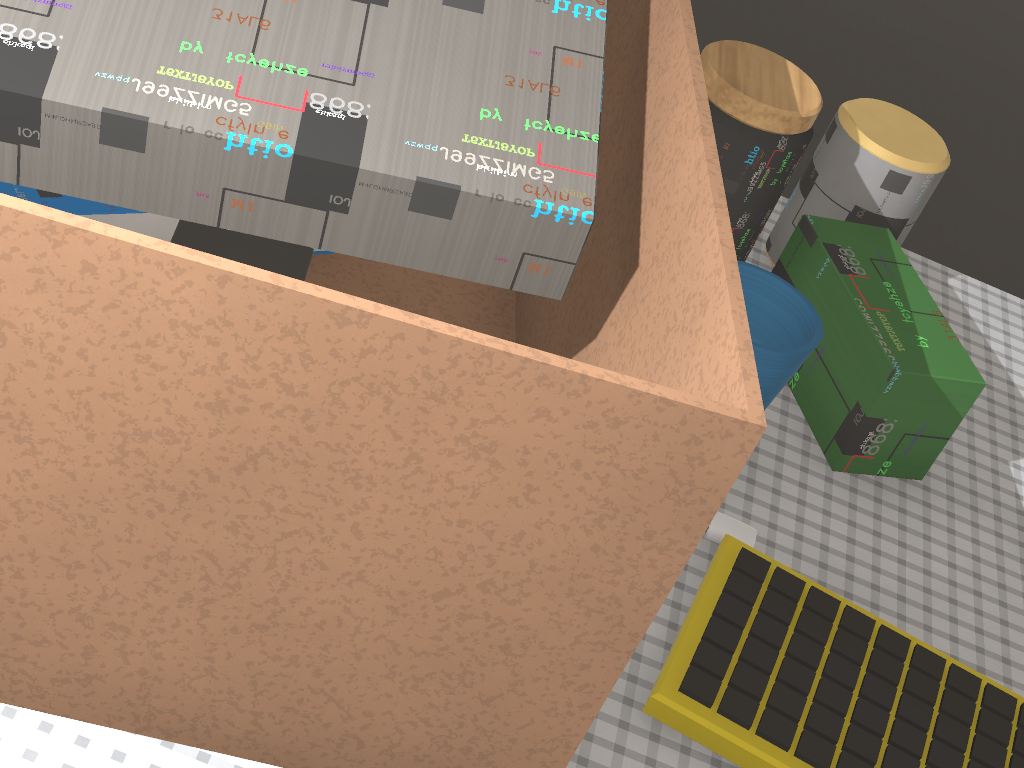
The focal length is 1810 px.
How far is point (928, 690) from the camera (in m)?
0.85
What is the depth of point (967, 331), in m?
1.16
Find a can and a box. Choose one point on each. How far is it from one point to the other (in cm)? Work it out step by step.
Can: pixel (867, 172), depth ≈ 106.3 cm
Box: pixel (875, 352), depth ≈ 96.0 cm
Gap in the image plane ≈ 10.9 cm
Depth gap = 106.3 − 96.0 = 10.3 cm
Straight-line distance = √(gap in the image plane² + depth gap²) = √(10.9² + 10.3²) = 15.0 cm
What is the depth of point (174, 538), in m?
0.63
